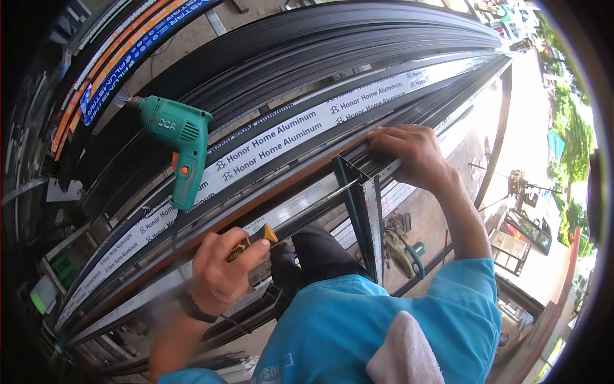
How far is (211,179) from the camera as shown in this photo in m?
0.333

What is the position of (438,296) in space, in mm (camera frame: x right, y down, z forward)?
(196, 143, 206)

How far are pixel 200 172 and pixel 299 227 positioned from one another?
8.50 inches

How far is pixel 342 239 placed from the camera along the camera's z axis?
52.52 inches

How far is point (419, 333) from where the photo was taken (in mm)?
145

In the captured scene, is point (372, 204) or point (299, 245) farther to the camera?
point (299, 245)

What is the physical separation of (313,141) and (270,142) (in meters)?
0.081

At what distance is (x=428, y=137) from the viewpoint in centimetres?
22.3

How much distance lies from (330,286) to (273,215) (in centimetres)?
29.2

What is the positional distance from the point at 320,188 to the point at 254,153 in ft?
0.450

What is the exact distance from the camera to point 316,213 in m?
0.381

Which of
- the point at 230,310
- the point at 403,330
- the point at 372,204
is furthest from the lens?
the point at 230,310

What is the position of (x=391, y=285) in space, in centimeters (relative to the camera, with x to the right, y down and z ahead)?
(101.0, 100.2, 191.1)

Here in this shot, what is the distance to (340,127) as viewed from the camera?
366 millimetres

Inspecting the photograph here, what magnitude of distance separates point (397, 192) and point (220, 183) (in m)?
1.408

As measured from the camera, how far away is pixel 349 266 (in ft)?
1.830

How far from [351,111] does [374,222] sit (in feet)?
0.727

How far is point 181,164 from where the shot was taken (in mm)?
283

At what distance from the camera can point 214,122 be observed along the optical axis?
0.336 metres

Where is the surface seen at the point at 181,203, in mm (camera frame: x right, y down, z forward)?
(-206, 10, 288)

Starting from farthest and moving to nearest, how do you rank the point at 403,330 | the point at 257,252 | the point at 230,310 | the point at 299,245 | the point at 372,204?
the point at 299,245
the point at 230,310
the point at 372,204
the point at 257,252
the point at 403,330

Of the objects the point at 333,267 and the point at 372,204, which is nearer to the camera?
the point at 372,204
